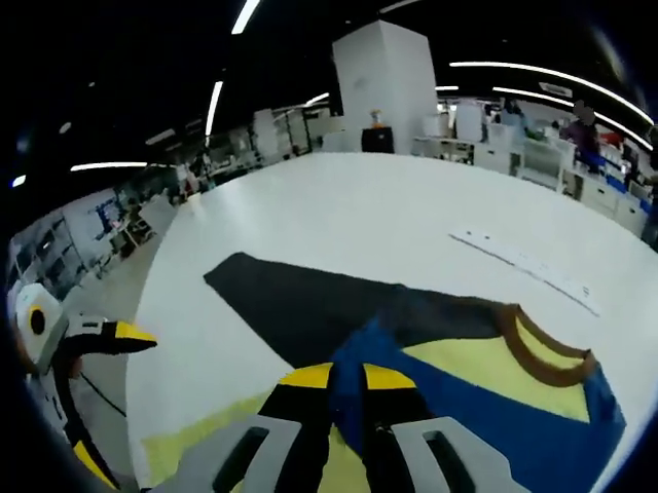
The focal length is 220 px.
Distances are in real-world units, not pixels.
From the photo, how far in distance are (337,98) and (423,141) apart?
1486mm

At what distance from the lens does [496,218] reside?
354 millimetres

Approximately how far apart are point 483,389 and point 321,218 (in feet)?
1.371

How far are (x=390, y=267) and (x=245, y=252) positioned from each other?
27.5 cm

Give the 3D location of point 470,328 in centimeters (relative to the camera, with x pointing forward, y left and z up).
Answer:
(18.2, -12.7, -6.3)

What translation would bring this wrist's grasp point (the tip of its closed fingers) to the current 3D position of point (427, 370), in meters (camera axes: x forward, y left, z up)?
(0.031, -0.061, -0.034)

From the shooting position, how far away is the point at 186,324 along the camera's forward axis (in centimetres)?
25.2

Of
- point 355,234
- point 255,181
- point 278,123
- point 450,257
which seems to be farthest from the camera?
point 278,123

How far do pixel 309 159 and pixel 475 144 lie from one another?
159.0cm

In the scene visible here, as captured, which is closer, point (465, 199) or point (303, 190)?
point (465, 199)

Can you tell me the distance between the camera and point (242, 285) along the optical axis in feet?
1.004

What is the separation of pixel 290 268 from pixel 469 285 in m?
0.249

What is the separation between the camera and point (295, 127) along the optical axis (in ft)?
16.395

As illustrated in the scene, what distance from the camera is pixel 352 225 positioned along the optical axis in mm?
407

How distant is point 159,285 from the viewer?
0.356 metres

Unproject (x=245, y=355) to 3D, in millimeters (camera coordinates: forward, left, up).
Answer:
(204, 104, -98)

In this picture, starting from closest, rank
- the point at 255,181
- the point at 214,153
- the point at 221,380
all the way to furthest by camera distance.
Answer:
the point at 221,380 → the point at 255,181 → the point at 214,153

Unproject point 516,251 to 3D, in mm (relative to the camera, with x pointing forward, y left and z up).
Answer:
(264, -276, 21)

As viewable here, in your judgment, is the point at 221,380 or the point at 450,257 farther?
the point at 450,257

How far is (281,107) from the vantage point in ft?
14.957

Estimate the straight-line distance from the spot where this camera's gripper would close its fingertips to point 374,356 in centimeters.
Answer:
6.1

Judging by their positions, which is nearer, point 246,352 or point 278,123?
point 246,352

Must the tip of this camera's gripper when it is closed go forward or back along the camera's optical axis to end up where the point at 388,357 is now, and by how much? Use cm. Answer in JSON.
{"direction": "forward", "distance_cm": 4.9}

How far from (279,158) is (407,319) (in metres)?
6.037

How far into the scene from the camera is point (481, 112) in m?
1.423

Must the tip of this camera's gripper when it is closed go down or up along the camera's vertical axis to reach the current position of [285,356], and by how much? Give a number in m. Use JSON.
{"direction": "down", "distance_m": 0.037}

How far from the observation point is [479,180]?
1.852ft
